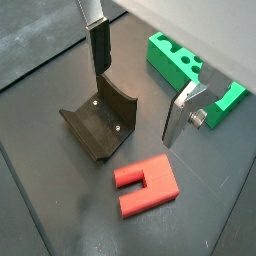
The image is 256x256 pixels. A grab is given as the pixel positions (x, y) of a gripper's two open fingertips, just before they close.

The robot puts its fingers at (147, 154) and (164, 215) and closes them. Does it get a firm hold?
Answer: Yes

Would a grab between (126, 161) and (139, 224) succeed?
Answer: Yes

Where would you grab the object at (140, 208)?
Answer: [[137, 159], [152, 217]]

